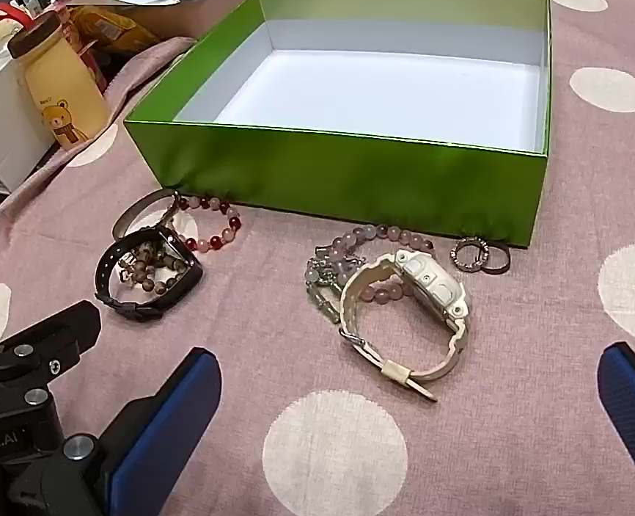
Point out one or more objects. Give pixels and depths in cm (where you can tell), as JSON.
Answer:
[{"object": "black watch", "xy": [182, 280], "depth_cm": 27.9}, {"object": "cream watch", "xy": [419, 302]}, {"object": "empty green box", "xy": [344, 172], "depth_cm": 24.8}]

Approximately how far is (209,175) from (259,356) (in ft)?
0.425

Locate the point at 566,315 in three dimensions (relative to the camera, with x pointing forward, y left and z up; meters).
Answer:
(0.217, -0.133, -0.034)

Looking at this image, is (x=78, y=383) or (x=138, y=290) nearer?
(x=78, y=383)

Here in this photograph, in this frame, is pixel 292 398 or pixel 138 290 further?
pixel 138 290

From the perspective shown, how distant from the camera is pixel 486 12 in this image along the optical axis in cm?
31.8

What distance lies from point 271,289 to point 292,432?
0.292 feet

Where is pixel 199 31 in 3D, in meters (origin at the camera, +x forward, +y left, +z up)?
(0.494, 0.156, 0.269)

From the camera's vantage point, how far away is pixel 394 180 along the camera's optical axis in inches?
9.42

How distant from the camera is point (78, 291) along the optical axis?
313 mm

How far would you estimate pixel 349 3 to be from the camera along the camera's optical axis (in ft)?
1.190

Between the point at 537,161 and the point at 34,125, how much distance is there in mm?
507

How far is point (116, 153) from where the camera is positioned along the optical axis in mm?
403

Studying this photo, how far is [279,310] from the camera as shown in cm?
26.5

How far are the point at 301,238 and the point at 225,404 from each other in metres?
0.115

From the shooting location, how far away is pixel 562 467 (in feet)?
0.571

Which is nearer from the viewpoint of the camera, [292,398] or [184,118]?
[292,398]

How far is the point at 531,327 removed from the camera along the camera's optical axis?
219 mm
